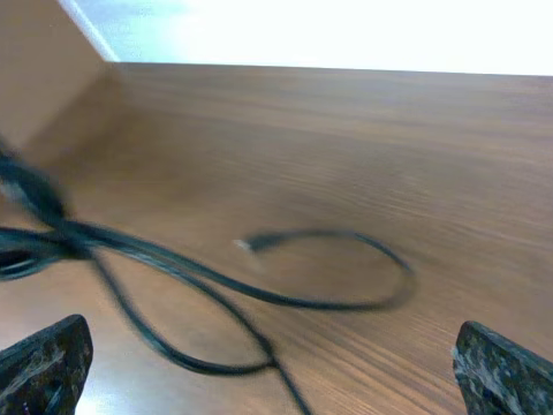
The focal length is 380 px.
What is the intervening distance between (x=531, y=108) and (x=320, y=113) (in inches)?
10.60

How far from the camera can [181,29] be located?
76.3 centimetres

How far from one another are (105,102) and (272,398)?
0.80 m

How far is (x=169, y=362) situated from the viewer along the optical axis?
406 mm

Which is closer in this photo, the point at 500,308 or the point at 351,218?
the point at 500,308

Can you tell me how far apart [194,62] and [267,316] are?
647mm

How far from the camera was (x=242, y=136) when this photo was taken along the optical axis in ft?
1.99

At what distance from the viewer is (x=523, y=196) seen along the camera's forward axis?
14.66 inches

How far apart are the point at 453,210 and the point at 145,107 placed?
652mm

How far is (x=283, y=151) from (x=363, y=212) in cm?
17.0

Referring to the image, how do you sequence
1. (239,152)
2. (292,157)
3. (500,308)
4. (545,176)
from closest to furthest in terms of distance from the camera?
(500,308)
(545,176)
(292,157)
(239,152)

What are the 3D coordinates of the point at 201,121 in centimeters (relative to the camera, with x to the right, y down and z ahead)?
(-13.6, -15.6, 67.8)

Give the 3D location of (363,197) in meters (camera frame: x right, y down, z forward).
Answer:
(0.103, -0.012, 0.444)

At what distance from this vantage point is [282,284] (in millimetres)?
413

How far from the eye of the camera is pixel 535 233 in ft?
1.14

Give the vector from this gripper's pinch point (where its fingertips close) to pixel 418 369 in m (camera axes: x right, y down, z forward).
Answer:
(0.120, 0.102, 0.220)

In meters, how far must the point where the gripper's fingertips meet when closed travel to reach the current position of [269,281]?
0.33

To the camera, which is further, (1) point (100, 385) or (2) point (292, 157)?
(2) point (292, 157)

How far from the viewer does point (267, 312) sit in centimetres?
39.8

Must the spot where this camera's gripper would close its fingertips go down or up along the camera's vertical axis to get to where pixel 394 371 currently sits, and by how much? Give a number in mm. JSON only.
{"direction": "down", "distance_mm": 107}

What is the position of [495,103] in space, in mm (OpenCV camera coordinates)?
(271, -129, 458)

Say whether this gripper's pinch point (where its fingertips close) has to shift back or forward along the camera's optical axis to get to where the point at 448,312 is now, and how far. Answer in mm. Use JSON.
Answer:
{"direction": "forward", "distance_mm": 238}

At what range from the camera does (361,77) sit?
23.05 inches

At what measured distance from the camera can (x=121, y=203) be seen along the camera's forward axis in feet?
2.02

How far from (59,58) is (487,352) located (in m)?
1.10

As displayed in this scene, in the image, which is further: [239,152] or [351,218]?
[239,152]

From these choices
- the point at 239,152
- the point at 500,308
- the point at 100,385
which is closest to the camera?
the point at 500,308
